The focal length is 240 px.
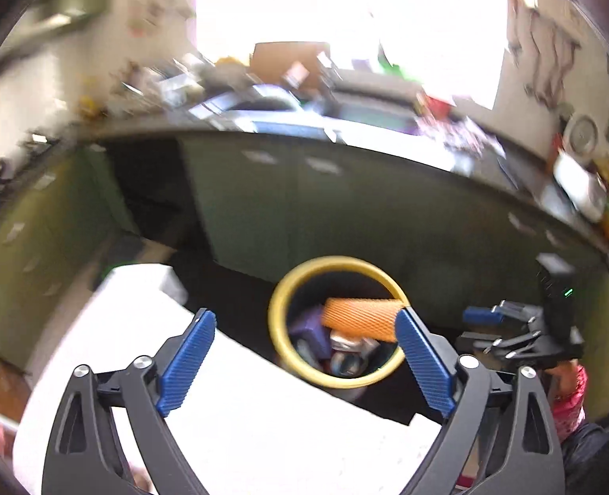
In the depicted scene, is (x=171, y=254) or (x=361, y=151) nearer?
(x=361, y=151)

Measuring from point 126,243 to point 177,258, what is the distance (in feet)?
1.560

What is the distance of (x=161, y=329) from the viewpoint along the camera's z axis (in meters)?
0.289

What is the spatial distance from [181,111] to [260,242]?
2.085 ft

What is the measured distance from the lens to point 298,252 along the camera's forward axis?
2.825 ft

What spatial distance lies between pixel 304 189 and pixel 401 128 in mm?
464

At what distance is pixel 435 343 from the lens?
85 millimetres

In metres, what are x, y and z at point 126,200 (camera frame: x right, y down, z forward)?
(-0.945, -0.251, 1.023)

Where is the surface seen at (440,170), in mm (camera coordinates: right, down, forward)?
(317, -180, 484)

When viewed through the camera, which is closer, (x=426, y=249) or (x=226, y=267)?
(x=426, y=249)

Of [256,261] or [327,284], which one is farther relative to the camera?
[256,261]

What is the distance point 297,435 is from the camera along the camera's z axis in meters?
0.217

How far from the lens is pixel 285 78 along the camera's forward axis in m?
0.850

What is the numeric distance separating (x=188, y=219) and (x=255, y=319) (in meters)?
0.521

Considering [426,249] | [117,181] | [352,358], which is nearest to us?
[352,358]

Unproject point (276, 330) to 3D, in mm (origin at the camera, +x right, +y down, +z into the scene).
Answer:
(-42, 125, 351)

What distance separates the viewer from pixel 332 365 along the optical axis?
1.340 ft

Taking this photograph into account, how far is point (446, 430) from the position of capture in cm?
4.5

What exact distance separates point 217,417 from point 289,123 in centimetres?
67.1

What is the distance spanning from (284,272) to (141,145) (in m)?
0.776

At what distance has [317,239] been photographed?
782 mm

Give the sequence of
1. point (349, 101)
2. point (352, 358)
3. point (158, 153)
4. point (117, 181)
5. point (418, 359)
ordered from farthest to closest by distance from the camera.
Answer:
point (117, 181), point (349, 101), point (158, 153), point (352, 358), point (418, 359)

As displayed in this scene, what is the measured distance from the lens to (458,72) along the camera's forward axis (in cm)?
67.9
